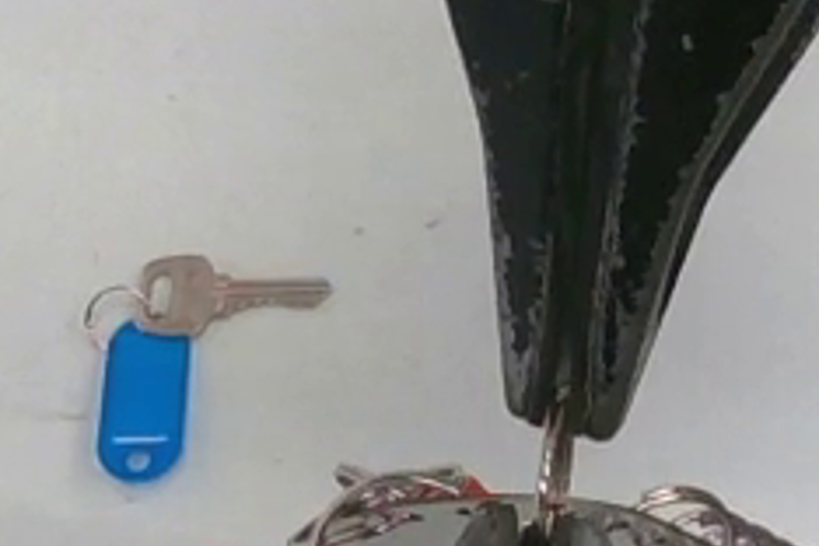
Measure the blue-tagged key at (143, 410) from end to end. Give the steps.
Actual size ≈ 4.2 cm
Edge pixels: (137, 482), (150, 329)
Apparent size = sqrt((150 - 137)^2 + (482 - 329)^2) = 154 px
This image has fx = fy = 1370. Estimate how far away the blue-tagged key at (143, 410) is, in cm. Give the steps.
Distance = focal length * actual size / apparent size = 1370 * 4.2 / 154 = 37.4 cm
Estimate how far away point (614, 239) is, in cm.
12.6
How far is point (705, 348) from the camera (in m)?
0.35
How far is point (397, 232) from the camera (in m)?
0.37
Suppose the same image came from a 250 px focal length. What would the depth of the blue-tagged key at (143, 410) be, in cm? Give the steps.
Distance = focal length * actual size / apparent size = 250 * 4.2 / 154 = 6.8 cm
